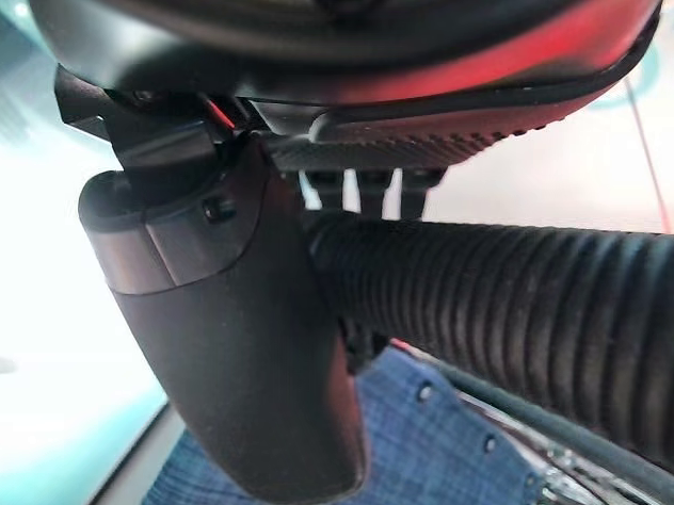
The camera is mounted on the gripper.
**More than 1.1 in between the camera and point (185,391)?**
yes

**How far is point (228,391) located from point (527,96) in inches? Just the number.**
3.1

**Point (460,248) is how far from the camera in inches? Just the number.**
2.4

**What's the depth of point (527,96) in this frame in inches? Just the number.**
2.1

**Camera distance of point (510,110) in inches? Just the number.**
2.1

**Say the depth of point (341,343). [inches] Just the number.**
3.2

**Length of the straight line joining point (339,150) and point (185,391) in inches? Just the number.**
2.5

